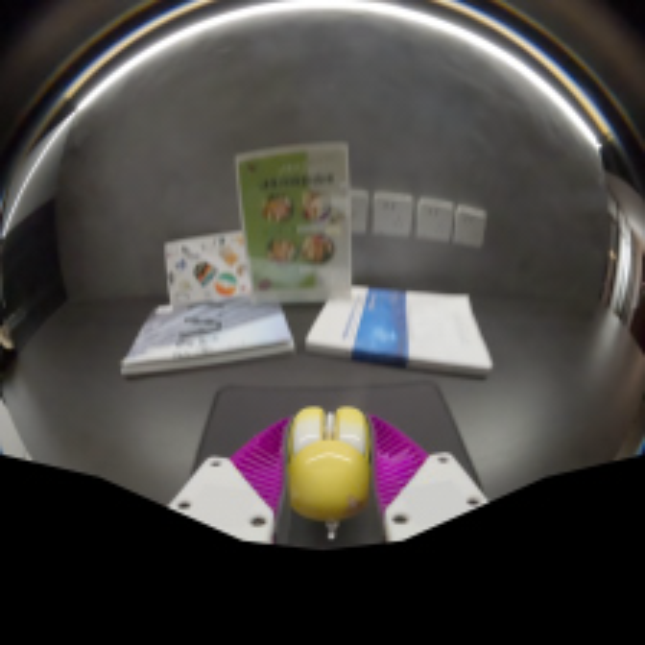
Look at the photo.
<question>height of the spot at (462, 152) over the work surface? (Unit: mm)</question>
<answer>Measured up from the work surface, the spot at (462, 152) is at 377 mm.</answer>
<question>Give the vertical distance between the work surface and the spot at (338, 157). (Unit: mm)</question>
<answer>Measured up from the work surface, the spot at (338, 157) is at 303 mm.</answer>
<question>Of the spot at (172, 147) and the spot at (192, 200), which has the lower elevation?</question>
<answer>Of the spot at (172, 147) and the spot at (192, 200), the spot at (192, 200) is lower.</answer>
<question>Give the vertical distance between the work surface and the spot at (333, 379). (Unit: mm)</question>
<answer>Relative to the work surface, the height of the spot at (333, 379) is 0 mm.</answer>
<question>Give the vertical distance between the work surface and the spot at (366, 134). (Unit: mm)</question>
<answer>Measured up from the work surface, the spot at (366, 134) is at 373 mm.</answer>
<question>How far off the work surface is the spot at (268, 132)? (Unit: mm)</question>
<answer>Measured up from the work surface, the spot at (268, 132) is at 380 mm.</answer>
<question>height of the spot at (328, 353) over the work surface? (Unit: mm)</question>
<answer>Measured up from the work surface, the spot at (328, 353) is at 0 mm.</answer>
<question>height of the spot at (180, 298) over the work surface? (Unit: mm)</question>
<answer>Measured up from the work surface, the spot at (180, 298) is at 17 mm.</answer>
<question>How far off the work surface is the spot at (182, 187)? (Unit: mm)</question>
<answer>The spot at (182, 187) is 277 mm above the work surface.</answer>
